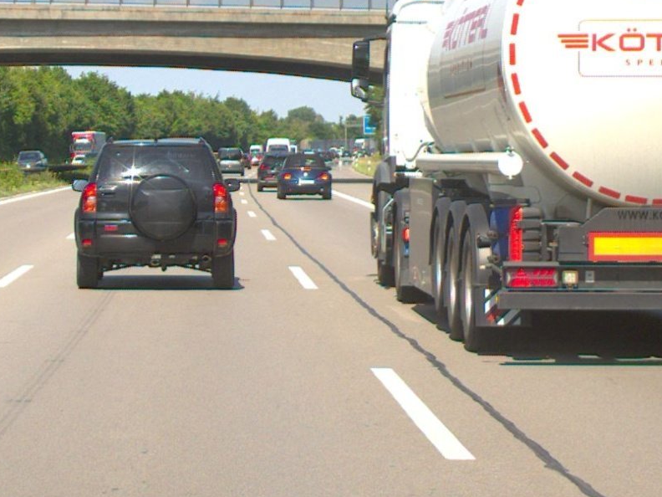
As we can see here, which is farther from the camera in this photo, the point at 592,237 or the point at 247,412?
the point at 592,237

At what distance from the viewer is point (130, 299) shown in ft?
93.0

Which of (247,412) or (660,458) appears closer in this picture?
(660,458)

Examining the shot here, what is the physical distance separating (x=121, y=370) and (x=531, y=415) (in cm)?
375

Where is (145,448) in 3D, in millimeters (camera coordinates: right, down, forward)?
(-940, 1007, 14512)

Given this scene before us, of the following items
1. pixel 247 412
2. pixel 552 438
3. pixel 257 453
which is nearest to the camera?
pixel 257 453

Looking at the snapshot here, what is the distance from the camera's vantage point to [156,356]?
20783 millimetres

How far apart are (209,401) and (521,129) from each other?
5418mm

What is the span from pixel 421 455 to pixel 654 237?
5408 millimetres

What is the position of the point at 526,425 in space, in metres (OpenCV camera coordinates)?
(1.09, 0.99, 16.17)

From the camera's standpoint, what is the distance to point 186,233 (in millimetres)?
29672

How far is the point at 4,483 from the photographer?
13011 millimetres

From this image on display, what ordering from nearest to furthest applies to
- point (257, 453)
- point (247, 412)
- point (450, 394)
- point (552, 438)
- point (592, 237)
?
point (257, 453)
point (552, 438)
point (247, 412)
point (450, 394)
point (592, 237)

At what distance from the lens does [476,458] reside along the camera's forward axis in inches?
565

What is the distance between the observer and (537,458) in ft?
47.2

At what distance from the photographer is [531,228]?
66.3 feet

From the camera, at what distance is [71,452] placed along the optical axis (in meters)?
14.3

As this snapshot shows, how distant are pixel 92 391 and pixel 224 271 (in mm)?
12091

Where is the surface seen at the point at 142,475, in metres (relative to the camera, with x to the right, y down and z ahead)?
(-0.88, 1.05, 13.36)

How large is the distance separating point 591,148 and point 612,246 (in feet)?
2.80

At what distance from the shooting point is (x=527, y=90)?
2091 centimetres

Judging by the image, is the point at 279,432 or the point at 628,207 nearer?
the point at 279,432

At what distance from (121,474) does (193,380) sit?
5.45 m
